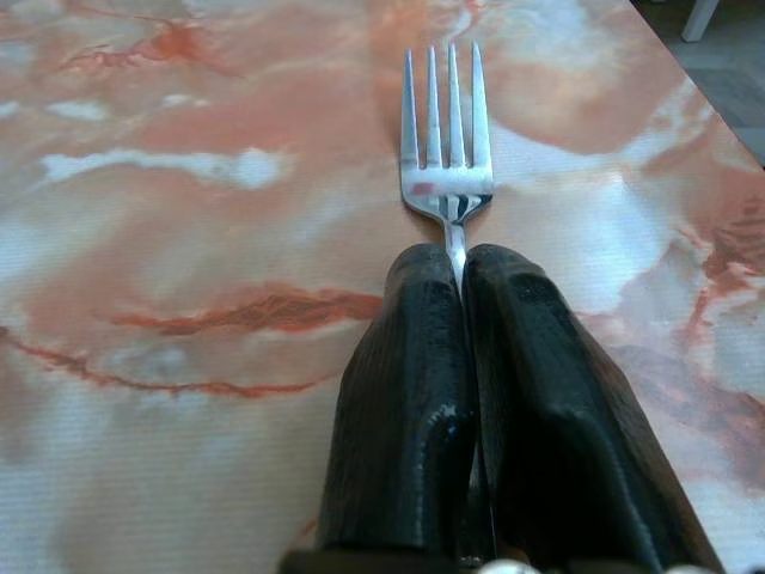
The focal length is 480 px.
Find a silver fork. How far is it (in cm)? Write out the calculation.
Location: (450, 191)
Opposite edges: (401, 174), (490, 166)
Span in pixels = √((490 - 401)² + (174 - 166)²) = 89 px
Physical span ≈ 2.2 cm
Distance = focal length · physical span / span in pixels = 480 · 2.2 / 89 = 11.9 cm
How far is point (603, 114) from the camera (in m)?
0.147
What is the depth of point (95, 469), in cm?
8.8
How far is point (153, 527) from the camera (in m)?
0.082
